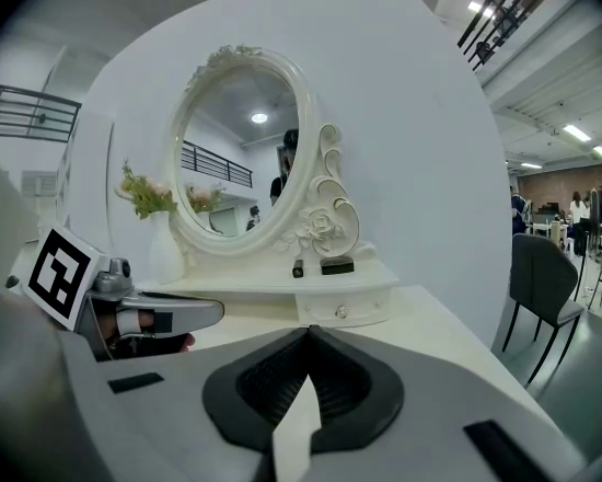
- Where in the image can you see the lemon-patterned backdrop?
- not in this picture
- Relative to the camera, is the spot at <213, 193> nearer than the spot at <325, 206>? (yes/no)
- no
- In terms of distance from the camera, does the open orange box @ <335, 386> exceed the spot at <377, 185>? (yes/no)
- not in view
- Can you measure the spot at <416, 124> to the spot at <177, 133>?
- 76.0 cm
- The spot at <458, 296> farther than the drawer @ <337, 312> by?
- 10.0 cm
